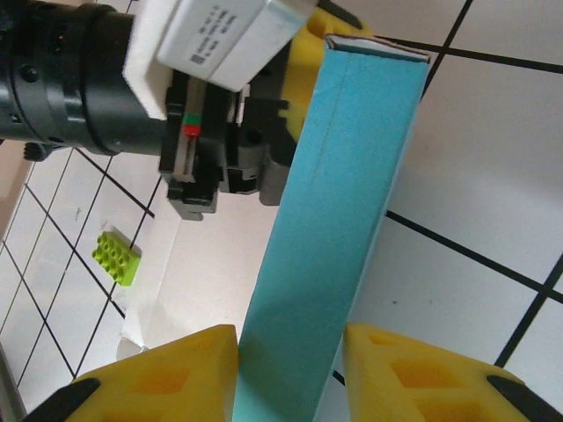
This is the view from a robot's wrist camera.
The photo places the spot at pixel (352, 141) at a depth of 0.094 meters.
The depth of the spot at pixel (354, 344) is 0.079 meters.
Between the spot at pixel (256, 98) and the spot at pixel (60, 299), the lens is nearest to the spot at pixel (256, 98).
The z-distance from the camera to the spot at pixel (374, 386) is 0.063 meters.
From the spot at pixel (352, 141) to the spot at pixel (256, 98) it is 0.051 meters.
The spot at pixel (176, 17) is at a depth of 0.073 meters.
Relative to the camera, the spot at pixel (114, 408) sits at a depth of 0.058 meters.
